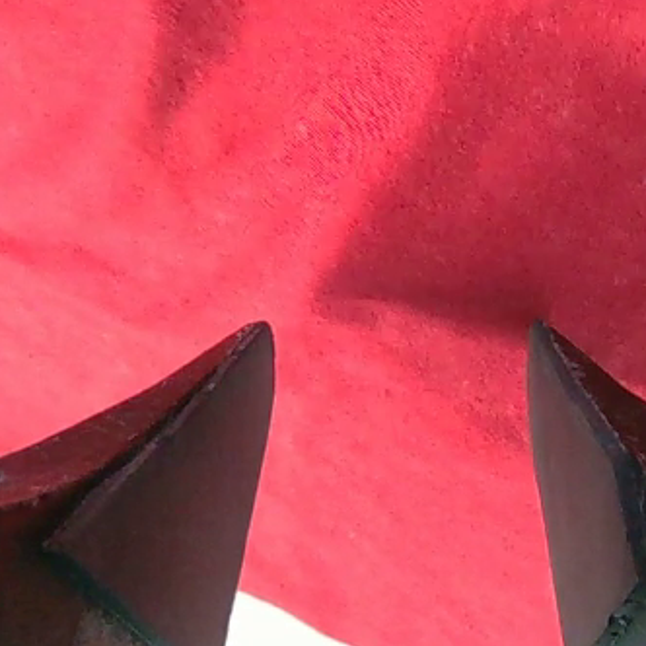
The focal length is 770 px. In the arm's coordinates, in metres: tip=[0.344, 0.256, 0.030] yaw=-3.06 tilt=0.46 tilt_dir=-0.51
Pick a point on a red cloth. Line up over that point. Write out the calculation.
Red cloth: at (397, 72)
Where the gripper would land: (419, 306)
Error right in the picture ~ -0.003 m
Error up in the picture ~ 0.051 m
Picture right, in the arm's axes = (cos(yaw), sin(yaw)) = (cos(-3.06), sin(-3.06)) = (-0.997, -0.082)
Picture up, in the arm's axes = (-sin(yaw), cos(yaw)) = (0.082, -0.997)
Move = error right * picture right + error up * picture up = -0.003 * (-0.997, -0.082) + 0.051 * (0.082, -0.997) = (0.007, -0.051) m
New position = tip + move = (0.344, 0.256) + (0.007, -0.051) = (0.351, 0.205) m
Distance to move = sqrt(0.007**2 + (-0.051)**2) = 0.051 m
Lined up before the move (within 0.02 m)? 0.051 >= 0.02, so no
